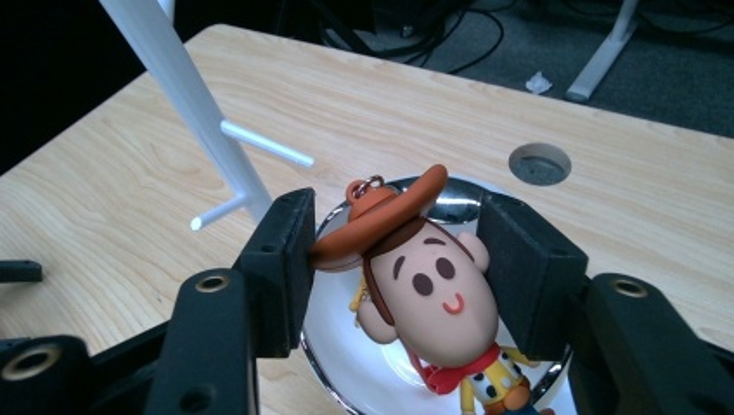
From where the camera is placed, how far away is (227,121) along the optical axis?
20.3 centimetres

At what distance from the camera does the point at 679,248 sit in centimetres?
25.5

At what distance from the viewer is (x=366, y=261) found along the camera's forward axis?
99 millimetres

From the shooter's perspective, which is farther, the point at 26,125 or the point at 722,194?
the point at 26,125

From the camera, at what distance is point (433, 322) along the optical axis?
0.08 meters

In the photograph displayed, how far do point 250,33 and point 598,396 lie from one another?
600mm

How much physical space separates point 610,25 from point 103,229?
1.73 meters

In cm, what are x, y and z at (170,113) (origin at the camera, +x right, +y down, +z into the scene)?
(-24.5, -11.8, 46.8)

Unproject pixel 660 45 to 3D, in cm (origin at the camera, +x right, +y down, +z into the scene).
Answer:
(102.6, -56.4, 130.2)

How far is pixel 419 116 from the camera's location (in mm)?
380

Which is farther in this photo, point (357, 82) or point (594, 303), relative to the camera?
point (357, 82)

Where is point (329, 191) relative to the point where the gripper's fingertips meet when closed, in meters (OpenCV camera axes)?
(-0.042, -0.021, 0.234)

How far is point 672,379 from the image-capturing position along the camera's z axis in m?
0.05

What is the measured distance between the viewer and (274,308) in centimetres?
7.7

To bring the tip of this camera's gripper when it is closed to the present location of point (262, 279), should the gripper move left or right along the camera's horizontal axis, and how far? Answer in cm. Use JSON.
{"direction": "left", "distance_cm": 3.0}

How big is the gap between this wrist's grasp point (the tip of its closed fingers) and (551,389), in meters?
0.10

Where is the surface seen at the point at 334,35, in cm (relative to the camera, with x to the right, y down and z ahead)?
(-12.6, -69.3, 151.2)

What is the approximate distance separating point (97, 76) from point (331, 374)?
1047 mm

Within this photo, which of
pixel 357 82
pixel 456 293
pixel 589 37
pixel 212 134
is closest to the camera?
pixel 456 293

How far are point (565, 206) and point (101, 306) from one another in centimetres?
38.8

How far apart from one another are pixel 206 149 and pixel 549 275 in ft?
0.62

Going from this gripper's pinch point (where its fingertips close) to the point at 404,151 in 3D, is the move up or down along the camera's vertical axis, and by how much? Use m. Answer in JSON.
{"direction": "up", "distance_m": 0.060}

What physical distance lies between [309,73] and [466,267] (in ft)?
1.38

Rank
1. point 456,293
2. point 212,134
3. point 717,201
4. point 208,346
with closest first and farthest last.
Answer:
point 208,346 < point 456,293 < point 212,134 < point 717,201

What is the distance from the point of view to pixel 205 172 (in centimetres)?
39.1

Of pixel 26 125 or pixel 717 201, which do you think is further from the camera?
pixel 26 125

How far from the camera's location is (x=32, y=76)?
808 millimetres
